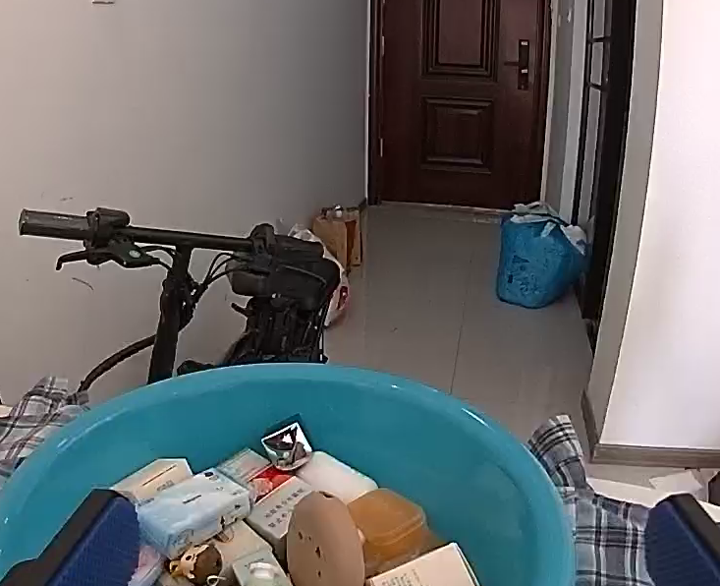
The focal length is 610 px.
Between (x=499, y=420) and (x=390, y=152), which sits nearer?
(x=499, y=420)

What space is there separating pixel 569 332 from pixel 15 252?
6.869ft

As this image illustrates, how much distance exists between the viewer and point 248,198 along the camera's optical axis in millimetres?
2245

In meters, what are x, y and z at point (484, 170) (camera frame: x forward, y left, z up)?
(4.077, -0.858, 0.853)

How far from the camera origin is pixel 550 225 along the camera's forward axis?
8.530ft

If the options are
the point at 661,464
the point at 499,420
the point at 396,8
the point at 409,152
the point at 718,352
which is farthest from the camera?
the point at 409,152

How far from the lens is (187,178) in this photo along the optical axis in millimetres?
1752

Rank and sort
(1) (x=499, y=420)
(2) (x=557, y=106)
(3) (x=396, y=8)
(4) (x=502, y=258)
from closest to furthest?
(1) (x=499, y=420), (4) (x=502, y=258), (2) (x=557, y=106), (3) (x=396, y=8)

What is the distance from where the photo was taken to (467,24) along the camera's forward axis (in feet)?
12.23

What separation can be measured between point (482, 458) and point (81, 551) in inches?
13.22

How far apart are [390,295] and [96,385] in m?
1.65

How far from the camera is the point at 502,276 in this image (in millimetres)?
2748

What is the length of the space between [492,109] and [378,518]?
3.89 metres

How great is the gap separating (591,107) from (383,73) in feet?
5.66

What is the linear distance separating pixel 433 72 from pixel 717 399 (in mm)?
3056

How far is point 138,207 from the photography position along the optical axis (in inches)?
59.51

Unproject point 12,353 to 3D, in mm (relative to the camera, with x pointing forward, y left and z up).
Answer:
(1064, 698, -113)

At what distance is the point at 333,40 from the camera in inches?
122.01

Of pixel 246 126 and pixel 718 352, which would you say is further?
pixel 246 126

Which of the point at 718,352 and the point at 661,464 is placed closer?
the point at 718,352

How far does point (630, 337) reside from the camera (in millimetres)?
1494

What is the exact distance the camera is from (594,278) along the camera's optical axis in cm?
250.2

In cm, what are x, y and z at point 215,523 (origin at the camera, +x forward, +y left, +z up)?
(36.4, 9.5, -14.8)
